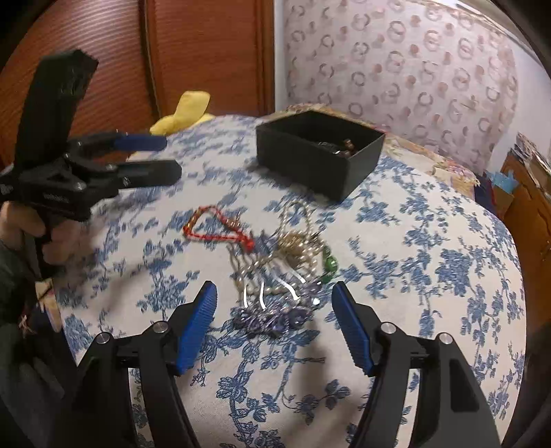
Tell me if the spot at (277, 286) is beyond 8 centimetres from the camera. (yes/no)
Yes.
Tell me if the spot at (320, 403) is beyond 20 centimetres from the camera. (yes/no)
No.
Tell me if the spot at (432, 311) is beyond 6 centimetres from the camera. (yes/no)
Yes.
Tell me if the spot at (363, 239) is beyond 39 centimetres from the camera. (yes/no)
No.
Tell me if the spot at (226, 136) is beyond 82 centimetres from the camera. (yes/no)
No.
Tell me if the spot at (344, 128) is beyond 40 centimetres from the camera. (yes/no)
No.
